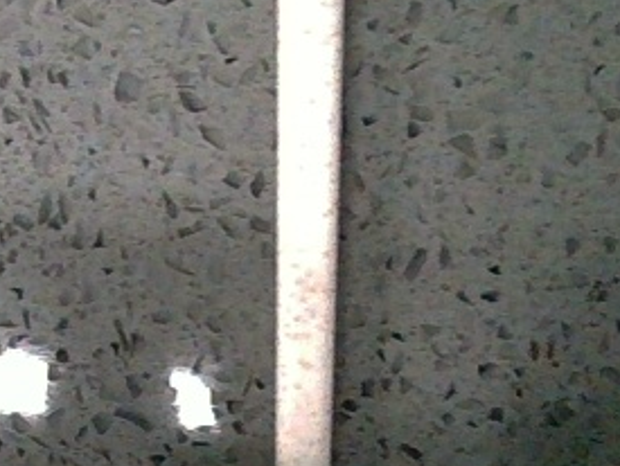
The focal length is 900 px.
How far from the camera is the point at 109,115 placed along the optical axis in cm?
10.1

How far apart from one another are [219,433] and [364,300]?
0.023 meters

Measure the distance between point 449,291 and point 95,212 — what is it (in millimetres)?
41

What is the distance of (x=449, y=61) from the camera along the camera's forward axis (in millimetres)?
101

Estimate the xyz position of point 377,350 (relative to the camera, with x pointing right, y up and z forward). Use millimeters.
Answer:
(8, -14, 104)

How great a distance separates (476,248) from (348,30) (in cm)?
2.8

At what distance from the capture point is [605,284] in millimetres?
104

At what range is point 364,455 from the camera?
0.347 ft

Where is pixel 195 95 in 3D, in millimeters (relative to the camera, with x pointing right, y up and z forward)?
(-13, 15, 101)

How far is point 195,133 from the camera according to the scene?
0.102 m

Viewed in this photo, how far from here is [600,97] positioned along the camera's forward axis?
10.2 cm

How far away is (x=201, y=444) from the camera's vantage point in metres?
0.106

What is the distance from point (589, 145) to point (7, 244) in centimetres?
6.6

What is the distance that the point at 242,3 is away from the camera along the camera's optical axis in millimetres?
100
